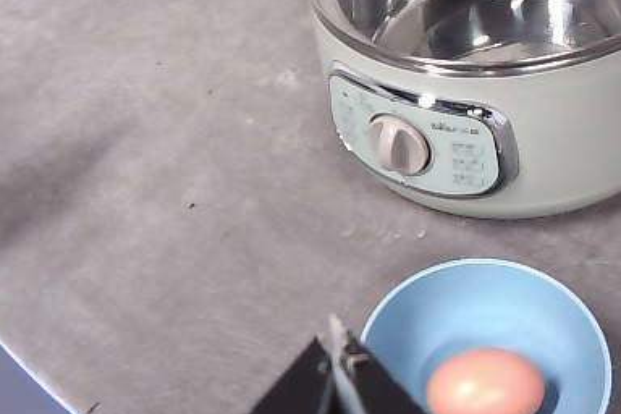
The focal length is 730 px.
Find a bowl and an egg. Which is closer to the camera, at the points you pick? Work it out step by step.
Bowl: at (473, 303), depth ≈ 39.9 cm
Egg: at (487, 392), depth ≈ 36.1 cm
Depths: 36.1 < 39.9
Closer to the camera: egg
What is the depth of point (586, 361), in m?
0.357
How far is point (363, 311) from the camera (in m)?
0.447
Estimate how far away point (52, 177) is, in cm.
58.7
